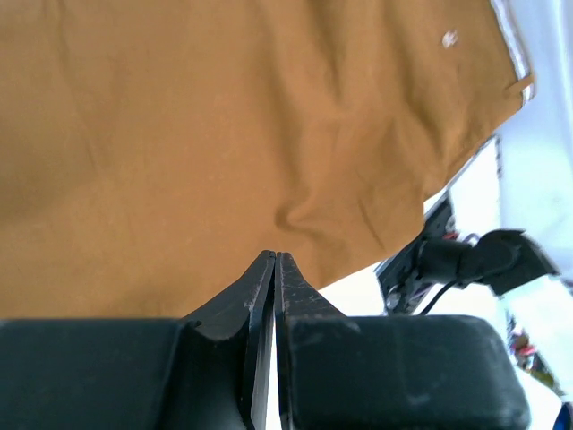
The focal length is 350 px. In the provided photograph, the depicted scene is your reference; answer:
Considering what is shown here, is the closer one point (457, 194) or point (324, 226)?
point (324, 226)

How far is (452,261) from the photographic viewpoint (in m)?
0.430

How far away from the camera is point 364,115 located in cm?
35.5

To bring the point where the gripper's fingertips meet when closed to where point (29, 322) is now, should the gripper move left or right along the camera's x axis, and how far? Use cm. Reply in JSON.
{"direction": "left", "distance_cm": 2.0}

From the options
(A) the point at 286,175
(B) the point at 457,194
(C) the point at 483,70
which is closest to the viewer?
(A) the point at 286,175

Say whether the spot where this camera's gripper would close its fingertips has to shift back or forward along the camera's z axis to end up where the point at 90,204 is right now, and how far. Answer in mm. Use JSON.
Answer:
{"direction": "forward", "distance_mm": 53}

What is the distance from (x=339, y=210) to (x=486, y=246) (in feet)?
0.615

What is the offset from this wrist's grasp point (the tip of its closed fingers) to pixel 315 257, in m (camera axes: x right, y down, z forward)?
(0.030, 0.018, 0.171)

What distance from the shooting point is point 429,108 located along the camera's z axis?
1.317ft

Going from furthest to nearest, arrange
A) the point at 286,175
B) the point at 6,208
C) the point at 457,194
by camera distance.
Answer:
the point at 457,194 → the point at 286,175 → the point at 6,208

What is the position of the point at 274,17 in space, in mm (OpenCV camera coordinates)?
(-11, -157, 270)

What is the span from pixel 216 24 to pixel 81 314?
0.207 meters

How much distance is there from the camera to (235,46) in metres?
0.251

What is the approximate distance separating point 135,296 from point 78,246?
0.159 ft

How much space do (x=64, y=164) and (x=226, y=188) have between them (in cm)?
10.4

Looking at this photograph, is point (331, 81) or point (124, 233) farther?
point (331, 81)

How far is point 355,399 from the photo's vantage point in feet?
0.097

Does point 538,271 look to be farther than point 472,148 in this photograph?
No

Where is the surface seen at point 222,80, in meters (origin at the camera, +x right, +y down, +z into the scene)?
(-0.047, -0.099, 0.247)

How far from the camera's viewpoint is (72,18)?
18.4 centimetres

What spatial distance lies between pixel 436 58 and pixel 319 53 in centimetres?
17.7

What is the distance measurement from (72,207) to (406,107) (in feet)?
1.135

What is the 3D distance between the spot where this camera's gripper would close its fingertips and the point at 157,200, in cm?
11.6

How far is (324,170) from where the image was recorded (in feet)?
1.087

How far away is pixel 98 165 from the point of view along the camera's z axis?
0.202 m

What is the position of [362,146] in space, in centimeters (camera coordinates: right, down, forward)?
(7.6, -7.7, 36.6)

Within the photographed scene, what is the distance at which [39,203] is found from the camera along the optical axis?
0.186 m
